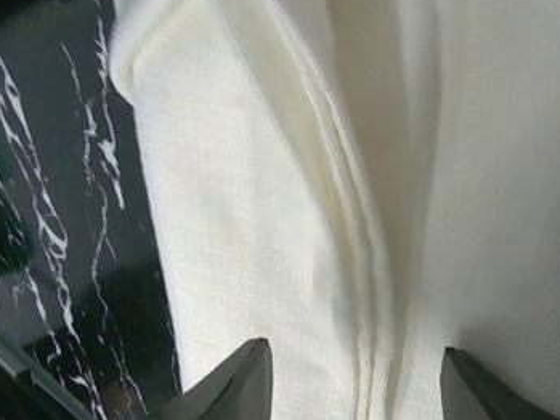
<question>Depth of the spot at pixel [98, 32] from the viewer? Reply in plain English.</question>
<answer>Looks like 212 mm.</answer>
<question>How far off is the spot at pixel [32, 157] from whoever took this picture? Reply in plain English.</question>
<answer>I'd estimate 288 mm.</answer>
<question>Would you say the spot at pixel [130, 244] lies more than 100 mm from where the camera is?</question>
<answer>yep</answer>
